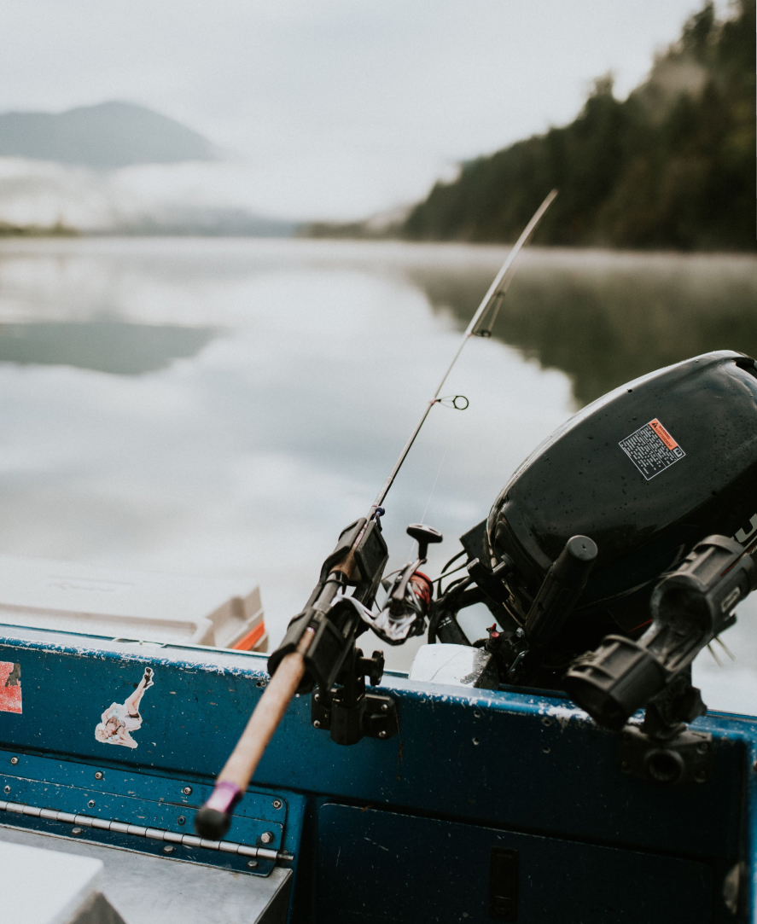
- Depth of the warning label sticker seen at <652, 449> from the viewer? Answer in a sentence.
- From the viewpoint of this photo, the warning label sticker seen at <652, 449> is 152 centimetres away.
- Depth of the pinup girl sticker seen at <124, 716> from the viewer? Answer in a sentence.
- From the viewpoint of this photo, the pinup girl sticker seen at <124, 716> is 143 centimetres away.
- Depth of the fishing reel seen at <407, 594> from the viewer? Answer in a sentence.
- From the viewpoint of this photo, the fishing reel seen at <407, 594> is 125 centimetres away.
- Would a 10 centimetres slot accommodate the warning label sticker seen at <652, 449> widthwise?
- yes
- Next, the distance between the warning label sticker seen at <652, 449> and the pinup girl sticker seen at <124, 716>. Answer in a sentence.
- The warning label sticker seen at <652, 449> and the pinup girl sticker seen at <124, 716> are 76 centimetres apart.
